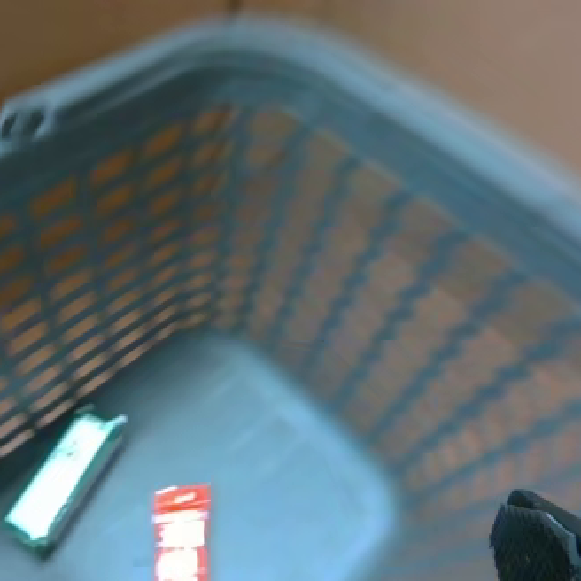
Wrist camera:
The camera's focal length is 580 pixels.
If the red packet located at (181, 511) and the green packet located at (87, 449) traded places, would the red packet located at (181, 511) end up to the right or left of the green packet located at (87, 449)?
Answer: left
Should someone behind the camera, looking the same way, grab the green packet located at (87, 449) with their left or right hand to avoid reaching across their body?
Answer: left
